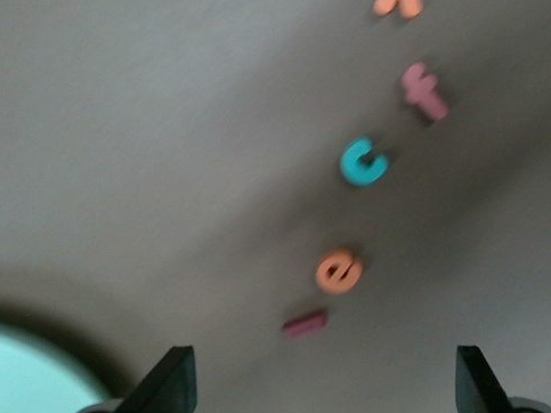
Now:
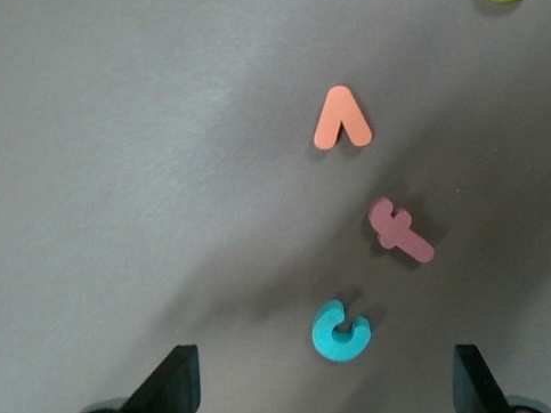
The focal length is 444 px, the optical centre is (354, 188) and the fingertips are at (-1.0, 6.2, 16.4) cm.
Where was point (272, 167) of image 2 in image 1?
[334, 22]
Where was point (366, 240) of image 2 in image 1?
[397, 94]
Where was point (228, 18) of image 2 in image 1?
out of view
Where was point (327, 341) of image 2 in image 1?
[352, 165]
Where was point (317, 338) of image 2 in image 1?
[344, 162]
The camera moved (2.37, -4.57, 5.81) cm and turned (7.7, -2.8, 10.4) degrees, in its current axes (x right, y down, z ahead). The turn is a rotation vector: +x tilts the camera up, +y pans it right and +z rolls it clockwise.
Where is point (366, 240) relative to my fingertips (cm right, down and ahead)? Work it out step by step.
In image 1: (397, 94)
Lens distortion: small
Without the rotation = (397, 94) rotated by (-7.7, 2.8, -10.4) degrees = (406, 146)
Disparity in y = 146 - 240 = -94 px
Pixels from centre = 146 - 188 = -42 px
Depth = (focal length * move down - pixels from centre * move ahead) / disparity = (444 * (-4.57) - (-42) * 5.81) / (-94) = (-2029.08 - (-244.02)) / (-94) = -1785.06 / (-94) = 19.0 cm
Right of the camera = (x - centre x) * depth / focal length = (366 - 354) * 19.0 / 444 = 0.5 cm
Down from the camera = (y - centre y) * depth / focal length = (240 - 188) * 19.0 / 444 = 2.2 cm
From the fingertips = (right, down, depth) - fingertips = (0.5, 2.2, 19.0) - (-1.0, 6.2, 16.4) = (1.5, -4.0, 2.6) cm
Between the fingers? no
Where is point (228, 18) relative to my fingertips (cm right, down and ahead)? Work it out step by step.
In image 1: out of view, so can't triangulate
Estimated depth ≈ 17.0 cm
Right of the camera = (x - centre x) * depth / focal length = (228 - 354) * 17.0 / 444 = -4.8 cm
Down from the camera = (y - centre y) * depth / focal length = (18 - 188) * 17.0 / 444 = -6.5 cm
From the fingertips = (right, down, depth) - fingertips = (-4.8, -6.5, 17.0) - (-1.0, 6.2, 16.4) = (-3.8, -12.7, 0.6) cm
Between the fingers? no
